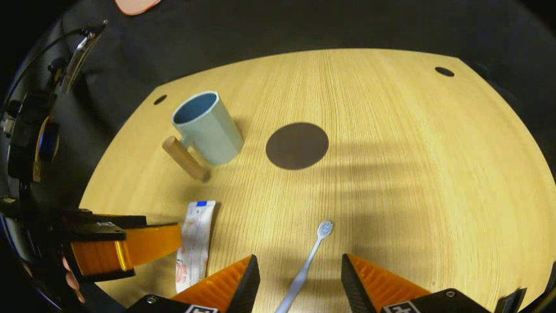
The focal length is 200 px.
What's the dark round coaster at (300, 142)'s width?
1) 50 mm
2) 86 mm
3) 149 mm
2
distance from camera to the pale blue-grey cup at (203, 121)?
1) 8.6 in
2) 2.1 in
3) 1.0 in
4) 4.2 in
1
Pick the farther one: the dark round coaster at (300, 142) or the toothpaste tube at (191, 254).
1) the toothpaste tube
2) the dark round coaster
2
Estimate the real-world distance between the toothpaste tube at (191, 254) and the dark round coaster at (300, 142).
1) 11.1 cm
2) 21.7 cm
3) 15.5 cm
2
